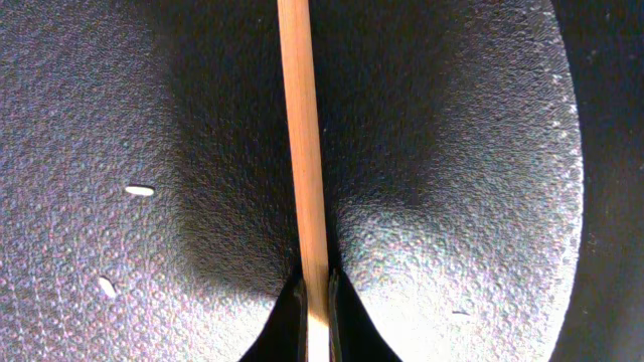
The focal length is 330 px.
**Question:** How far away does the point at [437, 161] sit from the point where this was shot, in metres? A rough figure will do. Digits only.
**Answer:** 0.08

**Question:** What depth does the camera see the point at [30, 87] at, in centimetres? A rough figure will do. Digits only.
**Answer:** 8

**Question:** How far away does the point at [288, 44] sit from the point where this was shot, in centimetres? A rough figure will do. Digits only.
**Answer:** 8

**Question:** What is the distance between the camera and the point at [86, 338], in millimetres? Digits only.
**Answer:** 103

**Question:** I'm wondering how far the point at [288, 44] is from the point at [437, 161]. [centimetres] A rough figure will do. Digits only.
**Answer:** 5

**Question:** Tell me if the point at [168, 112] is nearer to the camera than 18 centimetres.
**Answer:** yes

